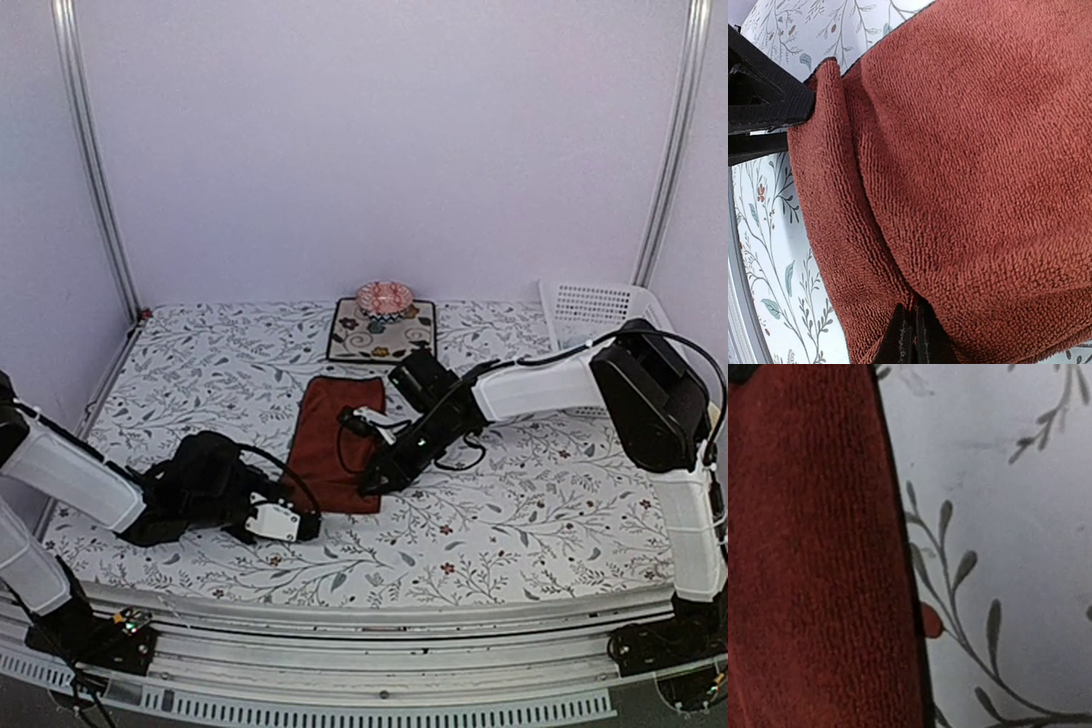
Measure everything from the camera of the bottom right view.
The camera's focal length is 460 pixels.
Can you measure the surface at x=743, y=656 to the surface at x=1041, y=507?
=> 7.2 cm
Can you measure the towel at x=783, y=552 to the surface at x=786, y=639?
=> 1.8 cm
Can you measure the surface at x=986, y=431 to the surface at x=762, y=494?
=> 4.7 cm
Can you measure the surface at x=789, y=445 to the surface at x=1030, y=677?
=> 6.4 cm
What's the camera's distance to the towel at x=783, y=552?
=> 8.8 cm
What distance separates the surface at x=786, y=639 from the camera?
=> 8.9 cm
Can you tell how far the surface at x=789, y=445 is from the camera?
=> 8.8 cm
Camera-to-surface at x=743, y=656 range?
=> 9.9 cm
